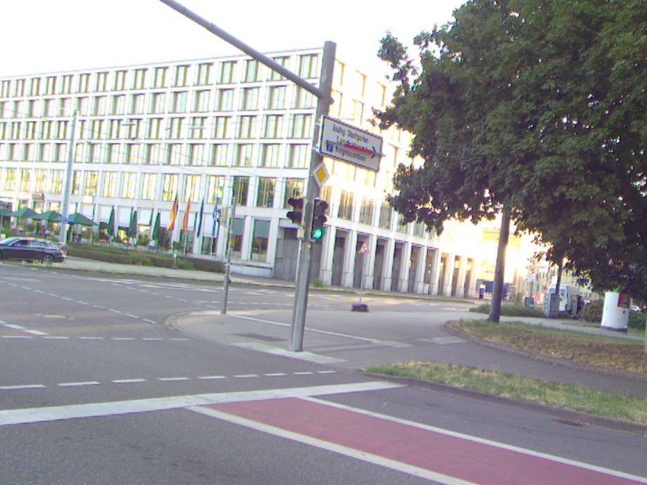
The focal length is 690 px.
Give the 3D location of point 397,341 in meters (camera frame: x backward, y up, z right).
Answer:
(-18.20, -2.55, 1.98)

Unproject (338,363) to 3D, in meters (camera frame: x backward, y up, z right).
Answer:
(-13.61, -2.32, 0.32)

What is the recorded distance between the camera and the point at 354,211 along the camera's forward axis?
248 ft

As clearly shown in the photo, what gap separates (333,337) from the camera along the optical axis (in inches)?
709

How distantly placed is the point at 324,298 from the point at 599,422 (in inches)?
1119

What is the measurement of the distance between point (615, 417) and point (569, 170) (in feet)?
17.5

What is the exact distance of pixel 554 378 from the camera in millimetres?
14012

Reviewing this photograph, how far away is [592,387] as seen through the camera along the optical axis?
13041 mm

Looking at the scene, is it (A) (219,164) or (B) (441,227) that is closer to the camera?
(B) (441,227)

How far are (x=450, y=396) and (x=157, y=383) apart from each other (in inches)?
185

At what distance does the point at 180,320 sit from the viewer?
19.1 metres

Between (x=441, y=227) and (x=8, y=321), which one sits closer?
(x=8, y=321)

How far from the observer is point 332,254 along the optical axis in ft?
240

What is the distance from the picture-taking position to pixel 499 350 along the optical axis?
1839 cm

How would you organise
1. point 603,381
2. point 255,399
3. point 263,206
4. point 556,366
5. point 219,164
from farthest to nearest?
point 219,164
point 263,206
point 556,366
point 603,381
point 255,399

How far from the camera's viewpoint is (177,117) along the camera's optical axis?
83705mm

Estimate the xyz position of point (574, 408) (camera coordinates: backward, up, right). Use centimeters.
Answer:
(-1014, -248, 390)

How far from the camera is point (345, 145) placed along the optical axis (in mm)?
14783

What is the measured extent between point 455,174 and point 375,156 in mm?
2957

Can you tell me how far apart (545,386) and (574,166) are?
13.8 ft

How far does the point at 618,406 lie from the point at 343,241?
230 feet

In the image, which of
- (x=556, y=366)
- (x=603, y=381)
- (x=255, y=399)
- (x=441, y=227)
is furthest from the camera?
(x=441, y=227)

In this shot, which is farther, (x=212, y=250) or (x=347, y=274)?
(x=347, y=274)
